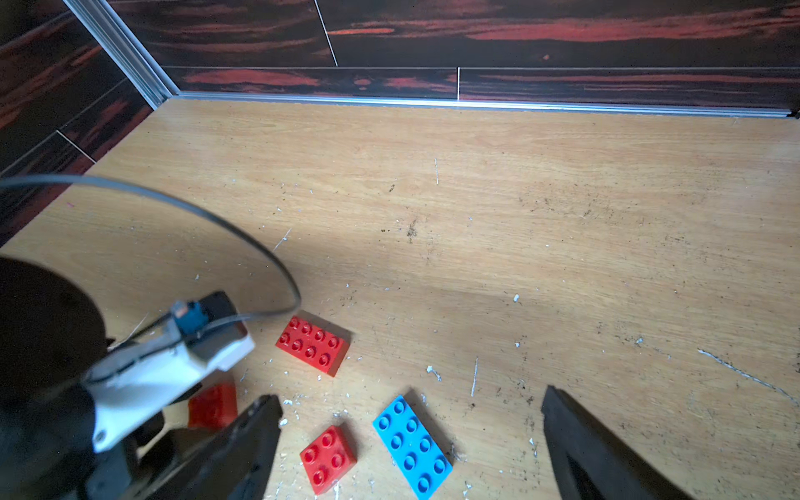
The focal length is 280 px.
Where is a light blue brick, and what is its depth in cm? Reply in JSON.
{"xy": [411, 445], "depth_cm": 21.7}
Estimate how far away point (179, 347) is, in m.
0.178
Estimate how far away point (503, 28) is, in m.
0.412
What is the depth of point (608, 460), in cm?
6.7
